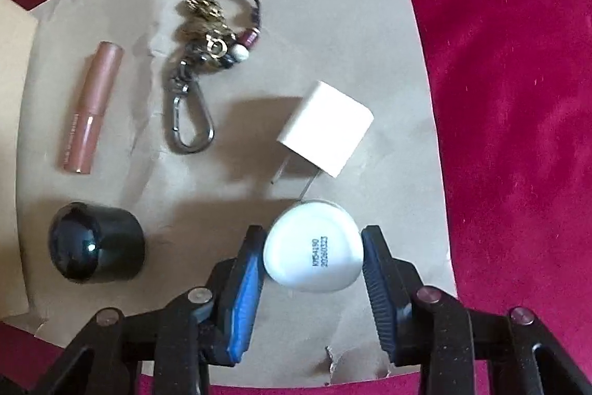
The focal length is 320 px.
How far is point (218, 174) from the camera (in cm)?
14.1
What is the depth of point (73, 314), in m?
0.133
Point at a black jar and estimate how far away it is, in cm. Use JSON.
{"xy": [95, 249], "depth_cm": 10.6}
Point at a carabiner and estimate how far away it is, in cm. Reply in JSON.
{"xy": [207, 52], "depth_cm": 14.0}
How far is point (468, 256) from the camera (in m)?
0.134
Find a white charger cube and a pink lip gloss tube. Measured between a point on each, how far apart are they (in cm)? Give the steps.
White charger cube: pixel (325, 130), depth: about 11.8 cm
Pink lip gloss tube: pixel (93, 104), depth: about 13.5 cm
Difference across the image: about 12.1 cm
Depth difference = 13.5 - 11.8 = 1.7 cm
Straight-line distance = sqrt(difference across the image^2 + depth difference^2) = sqrt(12.1^2 + 1.7^2) = 12.2 cm
